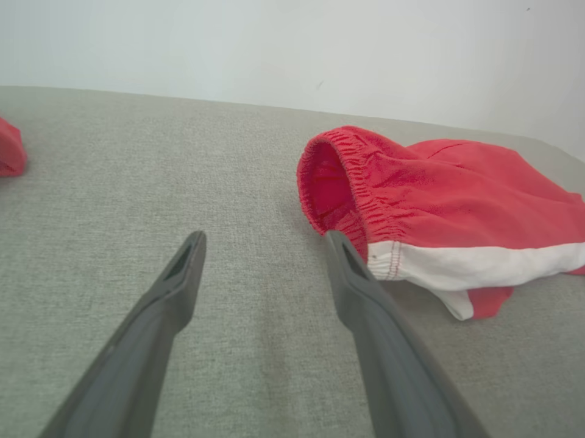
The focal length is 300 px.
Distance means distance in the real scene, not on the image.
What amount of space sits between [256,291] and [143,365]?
11.5cm

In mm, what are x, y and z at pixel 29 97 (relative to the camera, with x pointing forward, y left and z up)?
(305, 301, 142)

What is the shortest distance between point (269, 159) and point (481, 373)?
22.7 centimetres

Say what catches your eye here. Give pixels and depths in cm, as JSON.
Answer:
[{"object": "waist", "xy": [351, 182], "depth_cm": 16.5}]

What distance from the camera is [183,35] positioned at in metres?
0.52

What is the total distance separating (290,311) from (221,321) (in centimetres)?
4.0

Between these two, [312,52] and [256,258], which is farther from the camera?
[312,52]

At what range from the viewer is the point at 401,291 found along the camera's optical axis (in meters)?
0.20

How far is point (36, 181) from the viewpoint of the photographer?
19.6 centimetres

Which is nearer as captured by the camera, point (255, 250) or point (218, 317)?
point (218, 317)

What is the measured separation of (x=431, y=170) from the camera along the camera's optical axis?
0.20 m

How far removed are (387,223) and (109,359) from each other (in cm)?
13.8

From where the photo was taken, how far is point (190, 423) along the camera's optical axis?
0.12m

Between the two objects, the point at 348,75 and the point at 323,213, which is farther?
the point at 348,75

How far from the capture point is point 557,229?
21.0 centimetres

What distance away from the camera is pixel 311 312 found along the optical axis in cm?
17.3

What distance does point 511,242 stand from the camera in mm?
180

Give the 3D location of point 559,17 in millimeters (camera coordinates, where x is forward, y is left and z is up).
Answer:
(652, -564, 427)
